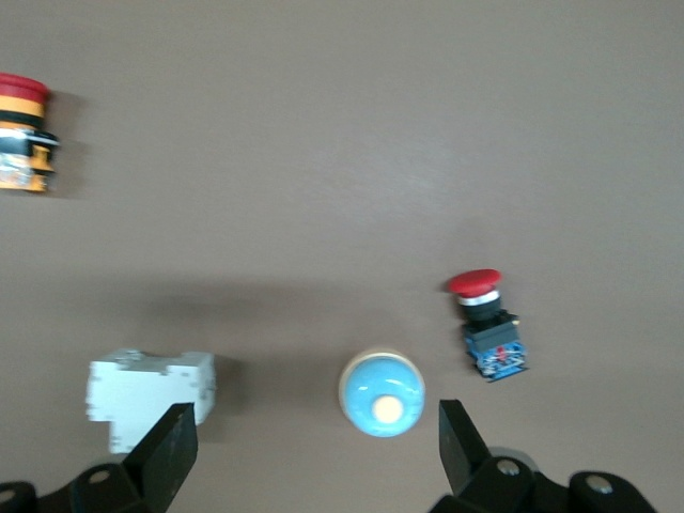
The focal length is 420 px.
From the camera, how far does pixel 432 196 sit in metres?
0.320

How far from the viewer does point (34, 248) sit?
1.019 ft

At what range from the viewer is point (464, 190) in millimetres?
321

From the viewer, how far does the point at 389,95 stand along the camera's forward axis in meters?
0.314

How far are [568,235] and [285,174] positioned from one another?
0.227 m

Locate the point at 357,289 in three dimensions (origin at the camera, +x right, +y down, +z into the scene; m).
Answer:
(0.010, 0.024, 0.323)

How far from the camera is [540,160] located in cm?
32.1

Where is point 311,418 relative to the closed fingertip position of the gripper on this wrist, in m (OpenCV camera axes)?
(-0.015, 0.068, 0.164)

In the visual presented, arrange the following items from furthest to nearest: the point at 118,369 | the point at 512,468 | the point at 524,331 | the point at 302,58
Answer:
1. the point at 524,331
2. the point at 302,58
3. the point at 118,369
4. the point at 512,468

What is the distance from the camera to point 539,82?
0.317 meters

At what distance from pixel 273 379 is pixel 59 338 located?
167mm

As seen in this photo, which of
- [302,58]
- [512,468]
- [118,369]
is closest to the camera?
[512,468]

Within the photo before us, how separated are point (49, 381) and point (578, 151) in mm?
450

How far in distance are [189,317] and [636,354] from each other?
1.180 feet

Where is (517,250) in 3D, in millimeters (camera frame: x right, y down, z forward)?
(137, -6, 325)

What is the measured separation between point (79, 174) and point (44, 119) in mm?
47

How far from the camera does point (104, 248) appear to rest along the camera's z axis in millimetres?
313

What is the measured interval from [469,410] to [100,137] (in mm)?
356

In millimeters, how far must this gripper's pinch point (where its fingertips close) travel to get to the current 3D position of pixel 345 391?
148

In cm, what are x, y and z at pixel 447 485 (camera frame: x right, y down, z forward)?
(8.4, 18.6, 33.6)

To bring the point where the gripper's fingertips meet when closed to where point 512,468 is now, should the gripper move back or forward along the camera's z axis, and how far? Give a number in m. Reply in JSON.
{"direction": "back", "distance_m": 0.062}

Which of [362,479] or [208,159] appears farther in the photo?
[362,479]

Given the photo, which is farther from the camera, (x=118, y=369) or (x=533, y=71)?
(x=533, y=71)

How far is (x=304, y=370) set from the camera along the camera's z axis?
32.5 centimetres

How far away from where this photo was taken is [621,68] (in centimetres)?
31.9

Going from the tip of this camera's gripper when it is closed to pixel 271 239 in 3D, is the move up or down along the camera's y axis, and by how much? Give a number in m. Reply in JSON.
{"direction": "up", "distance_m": 0.074}
